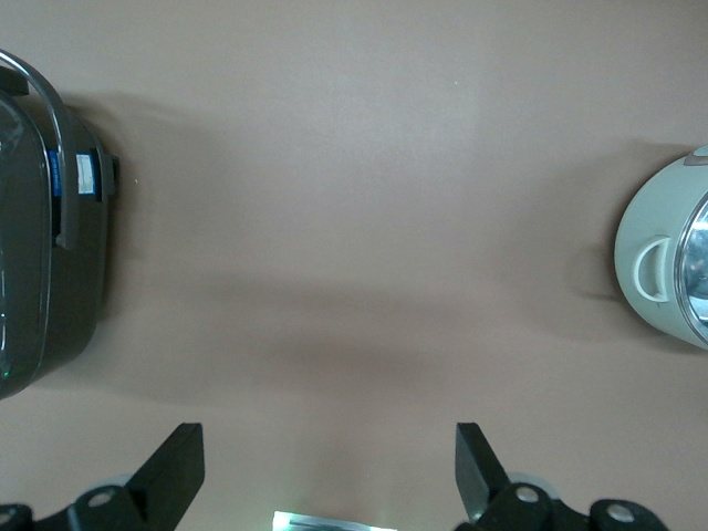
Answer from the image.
To put the grey side handle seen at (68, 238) dead centre, is aiming the camera a bit more to the right the correct fix? Answer: no
Which side border of the image, left or right, has less space between it and the lid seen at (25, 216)? Answer: left
